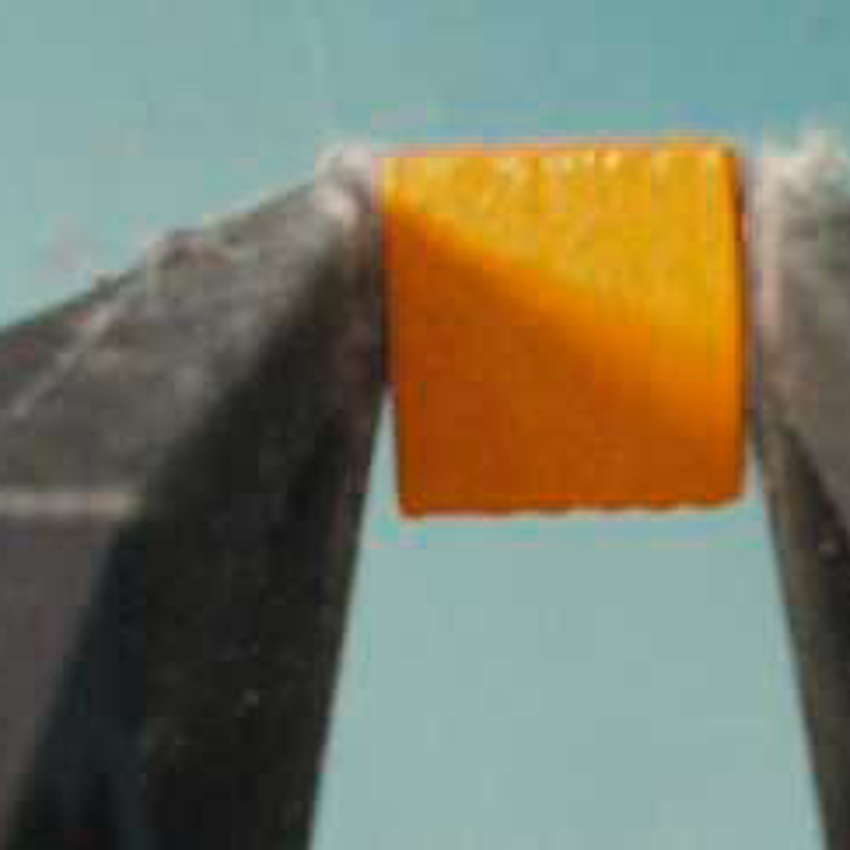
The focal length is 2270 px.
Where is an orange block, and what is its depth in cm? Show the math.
Pixel: (564, 327)
Endpoints: (559, 143), (574, 514)
Size in the image = √((574 − 559)² + (514 − 143)²) = 371 px
True size ≈ 2.3 cm
Distance from the camera = focal length × true size ÷ size in the image = 2270 × 2.3 ÷ 371 = 14.1 cm
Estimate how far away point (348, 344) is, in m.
0.137
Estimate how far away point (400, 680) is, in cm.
29.0
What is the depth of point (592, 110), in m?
0.291
